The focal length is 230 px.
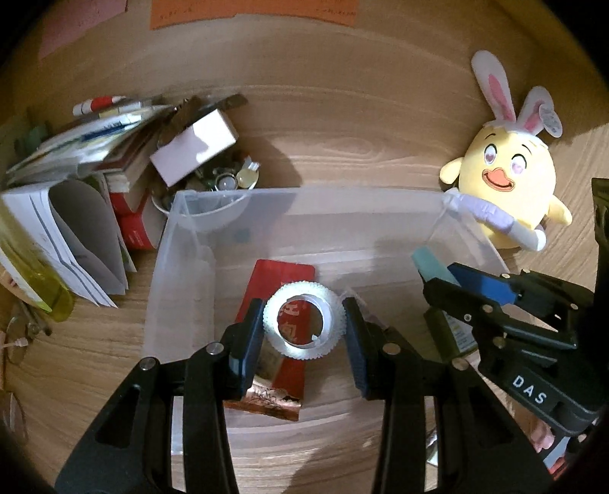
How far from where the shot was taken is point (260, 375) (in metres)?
0.112

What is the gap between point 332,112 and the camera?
234mm

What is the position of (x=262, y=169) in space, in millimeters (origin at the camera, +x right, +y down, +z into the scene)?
(-51, -93, 272)

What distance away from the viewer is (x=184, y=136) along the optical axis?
0.156 meters

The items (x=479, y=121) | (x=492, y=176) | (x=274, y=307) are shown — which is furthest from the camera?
(x=479, y=121)

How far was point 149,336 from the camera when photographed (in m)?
0.085

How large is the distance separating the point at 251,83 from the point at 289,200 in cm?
14.0

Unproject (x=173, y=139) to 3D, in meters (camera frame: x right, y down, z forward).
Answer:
(-0.105, -0.086, 0.153)

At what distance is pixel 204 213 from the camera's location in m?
0.169

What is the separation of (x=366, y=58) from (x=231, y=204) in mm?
210

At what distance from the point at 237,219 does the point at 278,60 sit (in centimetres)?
16.7

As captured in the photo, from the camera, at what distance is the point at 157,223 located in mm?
198

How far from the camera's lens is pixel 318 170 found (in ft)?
0.946

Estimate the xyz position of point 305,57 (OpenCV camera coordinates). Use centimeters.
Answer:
(0.1, -19.1, 18.0)

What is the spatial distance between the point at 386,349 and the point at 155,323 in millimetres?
101

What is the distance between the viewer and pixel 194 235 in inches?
6.92

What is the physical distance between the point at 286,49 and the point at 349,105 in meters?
0.097

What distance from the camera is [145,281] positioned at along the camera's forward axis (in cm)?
18.5

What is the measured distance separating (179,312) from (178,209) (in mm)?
68

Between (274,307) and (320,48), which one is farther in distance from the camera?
(320,48)

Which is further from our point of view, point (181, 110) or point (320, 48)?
point (320, 48)

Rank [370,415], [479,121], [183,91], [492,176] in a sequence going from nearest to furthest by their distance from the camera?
[370,415]
[183,91]
[492,176]
[479,121]

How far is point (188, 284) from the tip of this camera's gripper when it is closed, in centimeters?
8.1

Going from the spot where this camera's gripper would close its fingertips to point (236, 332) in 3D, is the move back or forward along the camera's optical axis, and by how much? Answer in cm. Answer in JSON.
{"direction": "back", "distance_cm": 4.0}

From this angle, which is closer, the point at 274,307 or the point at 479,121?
the point at 274,307

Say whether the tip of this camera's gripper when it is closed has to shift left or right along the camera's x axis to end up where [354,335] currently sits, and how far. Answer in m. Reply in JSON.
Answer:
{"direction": "right", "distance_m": 0.021}

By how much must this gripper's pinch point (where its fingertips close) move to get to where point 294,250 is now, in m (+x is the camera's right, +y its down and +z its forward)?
(-0.009, -0.030, 0.089)
